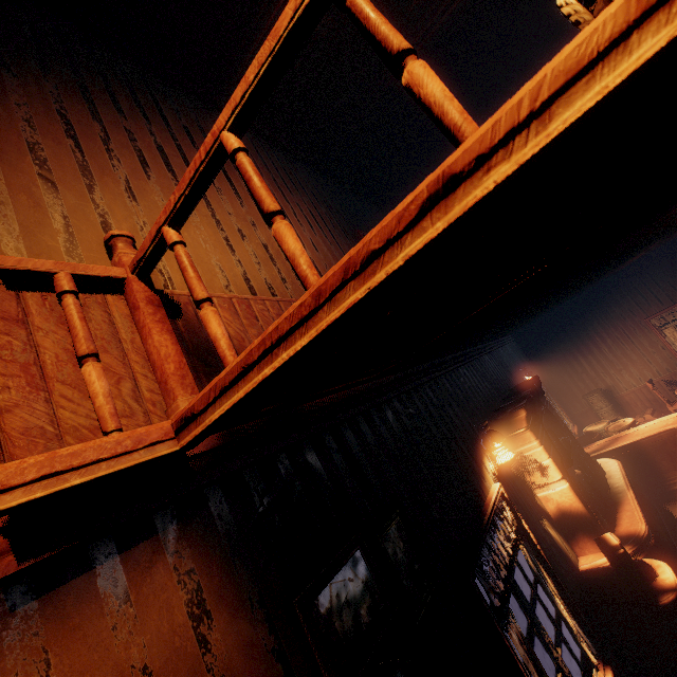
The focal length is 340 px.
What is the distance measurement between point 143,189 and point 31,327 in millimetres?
1406

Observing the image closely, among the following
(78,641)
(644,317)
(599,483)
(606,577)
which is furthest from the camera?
(644,317)

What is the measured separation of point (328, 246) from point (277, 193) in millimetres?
859

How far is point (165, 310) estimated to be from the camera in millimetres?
1850

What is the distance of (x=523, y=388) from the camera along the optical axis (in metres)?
5.88

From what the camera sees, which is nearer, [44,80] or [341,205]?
[44,80]

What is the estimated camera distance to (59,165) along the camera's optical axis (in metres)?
1.94

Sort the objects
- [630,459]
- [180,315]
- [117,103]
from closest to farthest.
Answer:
[180,315]
[117,103]
[630,459]

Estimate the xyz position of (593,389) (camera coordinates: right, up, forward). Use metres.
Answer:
(7.83, -1.57, 10.38)

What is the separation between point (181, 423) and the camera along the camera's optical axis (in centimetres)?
126

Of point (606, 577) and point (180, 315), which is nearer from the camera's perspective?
point (180, 315)

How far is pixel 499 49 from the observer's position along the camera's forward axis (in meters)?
5.74

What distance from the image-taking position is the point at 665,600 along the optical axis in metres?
3.13

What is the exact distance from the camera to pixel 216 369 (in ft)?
6.13

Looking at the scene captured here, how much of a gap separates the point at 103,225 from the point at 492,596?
11.6ft

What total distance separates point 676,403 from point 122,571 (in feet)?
38.0

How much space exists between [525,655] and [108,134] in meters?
4.69

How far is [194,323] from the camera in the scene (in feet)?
6.37

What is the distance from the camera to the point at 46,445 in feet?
3.84

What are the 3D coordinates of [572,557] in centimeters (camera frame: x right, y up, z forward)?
(289, -271, 418)

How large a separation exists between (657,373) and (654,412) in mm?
1141

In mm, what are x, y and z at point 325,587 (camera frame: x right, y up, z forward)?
(-63, -1182, 1606)

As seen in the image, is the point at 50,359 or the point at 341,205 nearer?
the point at 50,359
